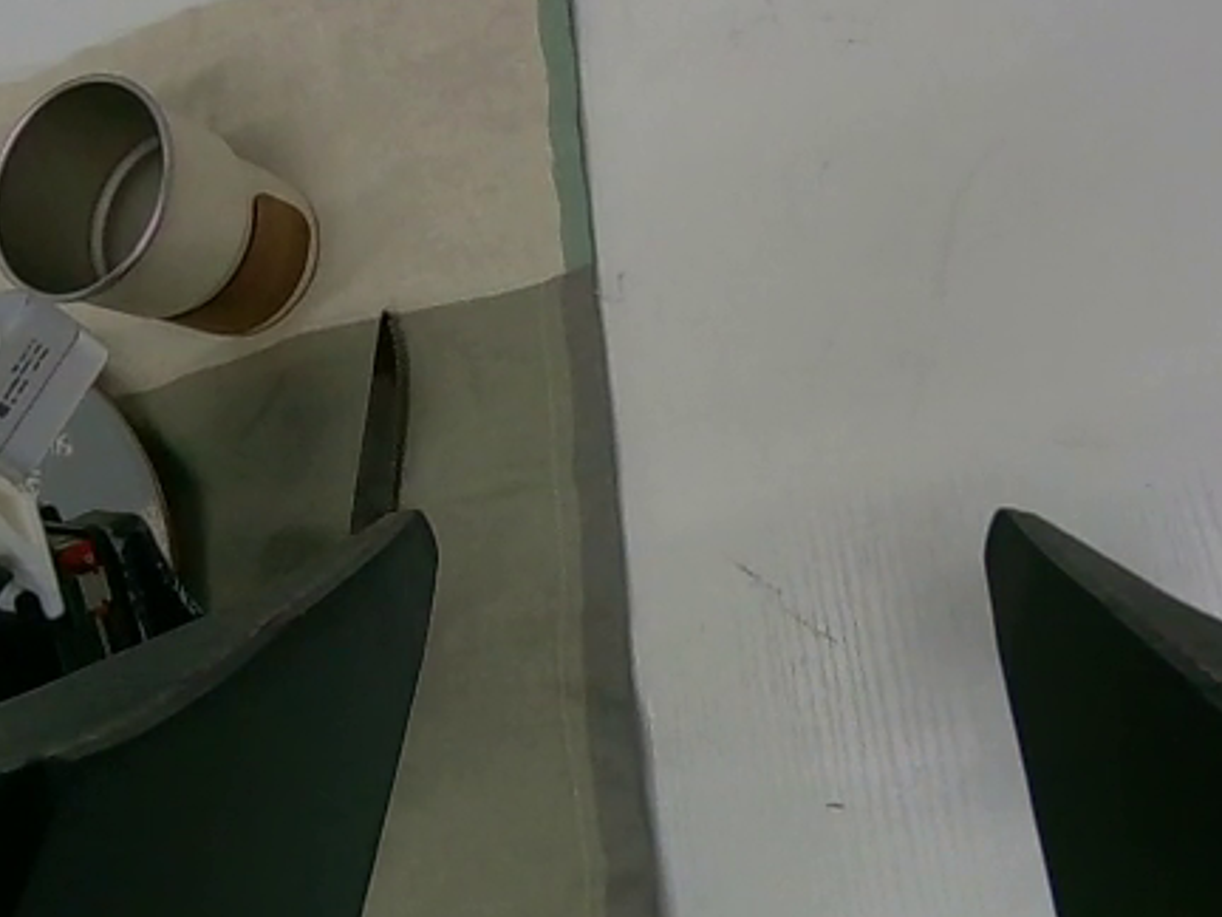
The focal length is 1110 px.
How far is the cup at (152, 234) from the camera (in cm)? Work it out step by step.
True size ~ 6.7 cm
Opposite edges: (136, 314), (176, 117)
Size in pixels = sqrt((176 - 136)**2 + (314 - 117)**2) = 201 px
Distance = focal length * true size / size in pixels = 1110 * 6.7 / 201 = 37.0 cm
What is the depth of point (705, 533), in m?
0.36
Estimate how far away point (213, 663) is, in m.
0.09
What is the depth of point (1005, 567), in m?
0.14
